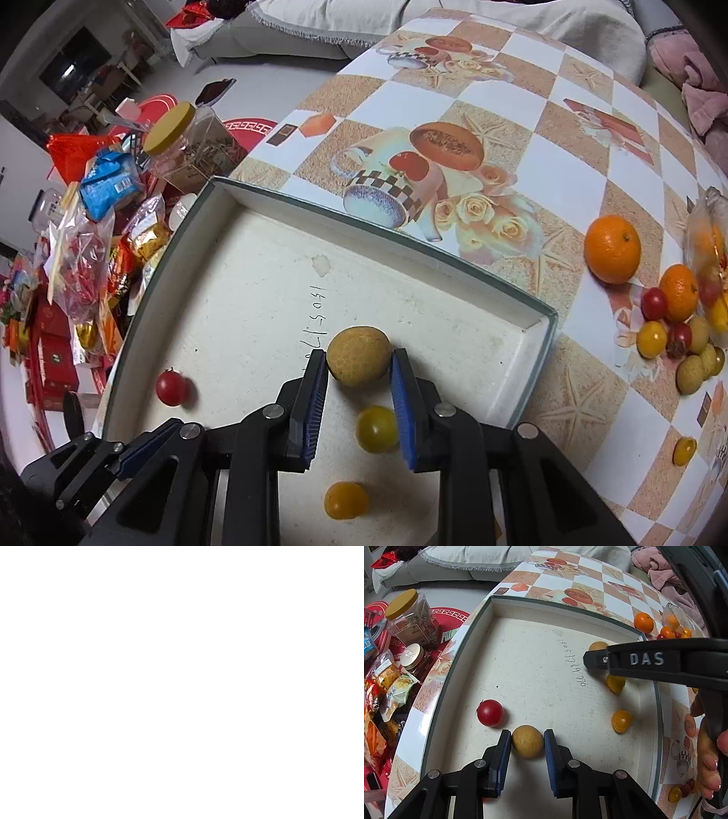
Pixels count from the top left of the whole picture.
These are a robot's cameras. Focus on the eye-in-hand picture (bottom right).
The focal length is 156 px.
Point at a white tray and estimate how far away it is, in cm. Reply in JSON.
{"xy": [551, 607], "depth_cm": 16.5}
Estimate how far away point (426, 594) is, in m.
1.07
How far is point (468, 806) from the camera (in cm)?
4.6
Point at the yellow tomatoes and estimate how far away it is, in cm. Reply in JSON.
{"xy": [621, 720], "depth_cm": 12.7}
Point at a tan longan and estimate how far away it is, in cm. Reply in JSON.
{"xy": [527, 742], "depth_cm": 11.1}
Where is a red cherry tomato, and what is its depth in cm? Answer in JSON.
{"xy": [489, 712], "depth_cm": 12.2}
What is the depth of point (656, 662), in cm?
4.9
